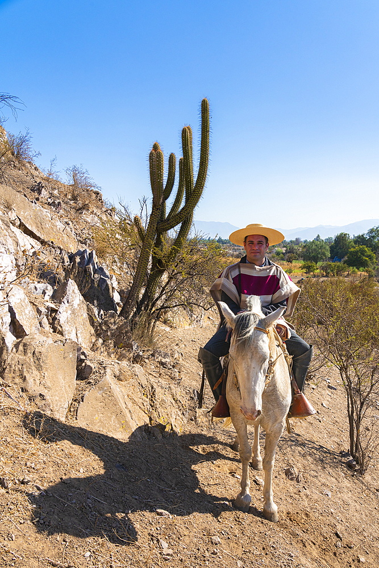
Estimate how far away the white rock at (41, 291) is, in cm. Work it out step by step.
Endpoints: (28, 284), (51, 295)
True size ~ 39.2 cm
Apparent size = sqrt((51 - 28)**2 + (295 - 284)**2) = 25 px
Focal length ~ 320 px
Distance = focal length * true size / apparent size = 320 * 39.2 / 25 = 501.8 cm
